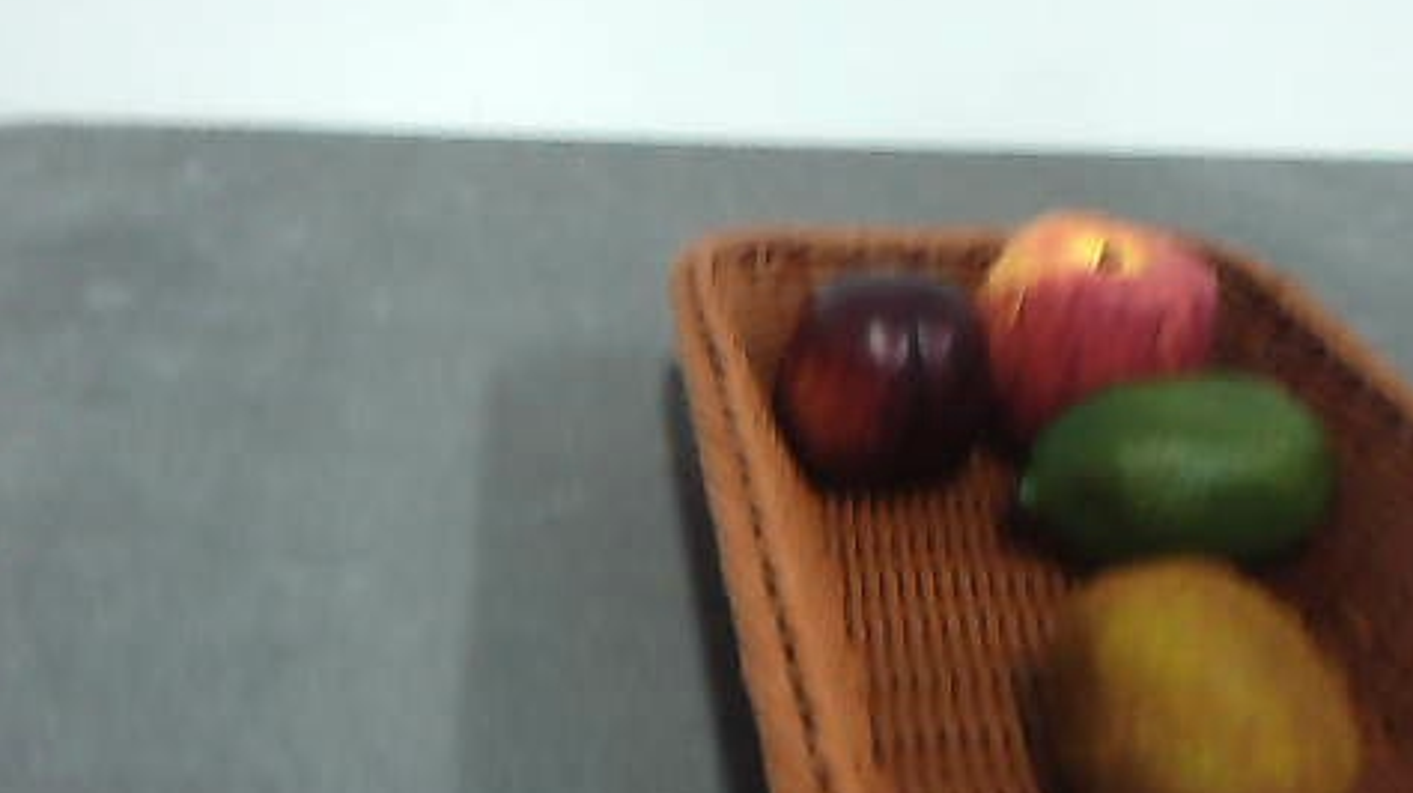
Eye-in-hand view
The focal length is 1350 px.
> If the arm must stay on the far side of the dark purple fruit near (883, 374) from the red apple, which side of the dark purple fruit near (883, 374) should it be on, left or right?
left
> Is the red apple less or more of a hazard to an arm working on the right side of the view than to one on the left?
more
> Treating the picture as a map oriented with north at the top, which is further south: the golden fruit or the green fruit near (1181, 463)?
the golden fruit
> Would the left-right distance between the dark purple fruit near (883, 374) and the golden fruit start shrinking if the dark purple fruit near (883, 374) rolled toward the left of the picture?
no
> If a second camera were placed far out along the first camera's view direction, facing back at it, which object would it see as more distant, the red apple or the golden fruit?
the golden fruit
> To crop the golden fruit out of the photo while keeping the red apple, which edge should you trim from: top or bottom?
bottom
